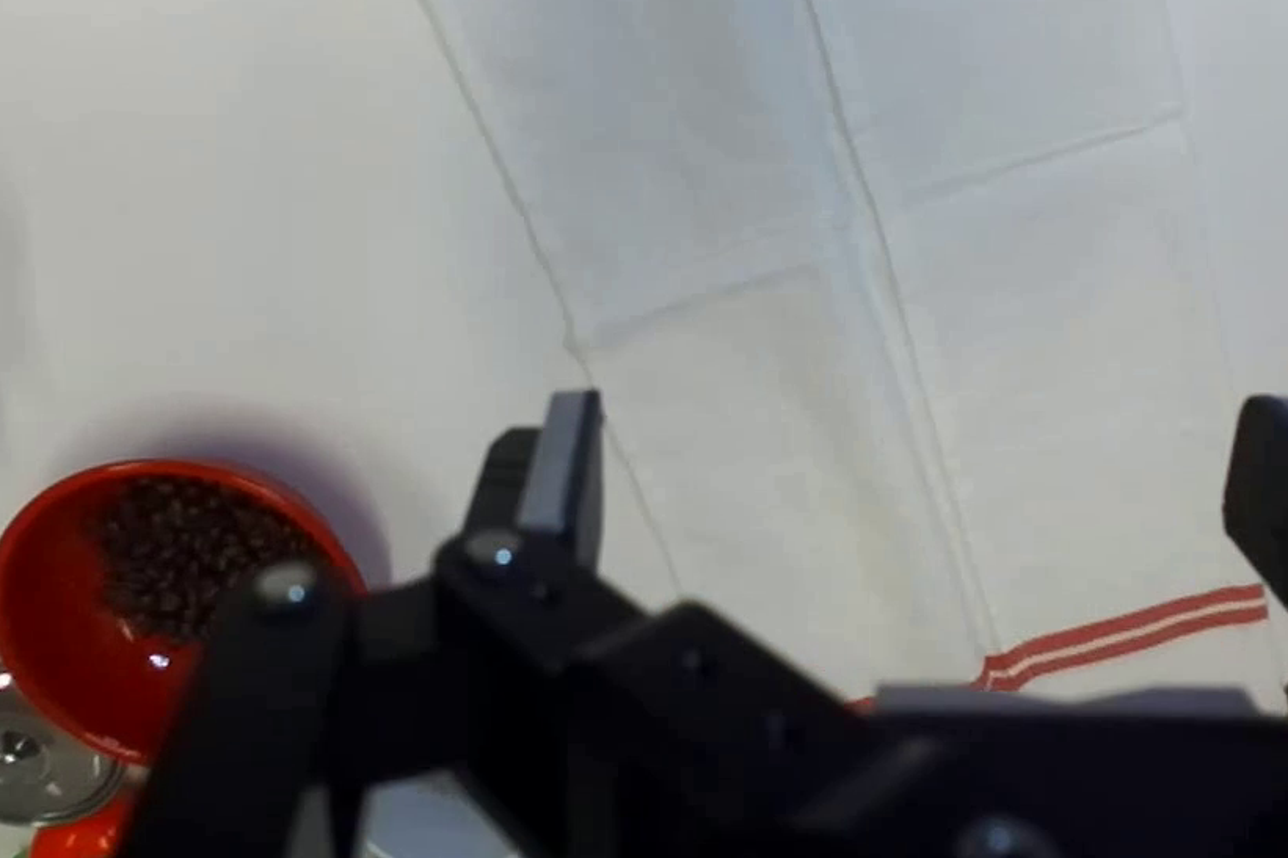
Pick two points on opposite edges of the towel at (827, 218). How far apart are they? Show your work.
True size ≈ 27.7 cm
Edges: (543, 265), (1191, 160)
Size in pixels = √((1191 - 543)² + (265 - 160)²) = 656 px
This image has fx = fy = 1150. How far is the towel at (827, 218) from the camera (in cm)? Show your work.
Distance = focal length × true size / size in pixels = 1150 × 27.7 / 656 = 48.6 cm
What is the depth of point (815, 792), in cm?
7.9
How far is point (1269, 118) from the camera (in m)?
0.48
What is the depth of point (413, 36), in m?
0.46
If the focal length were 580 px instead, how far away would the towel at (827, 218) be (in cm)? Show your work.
Distance = focal length × true size / size in pixels = 580 × 27.7 / 656 = 24.5 cm
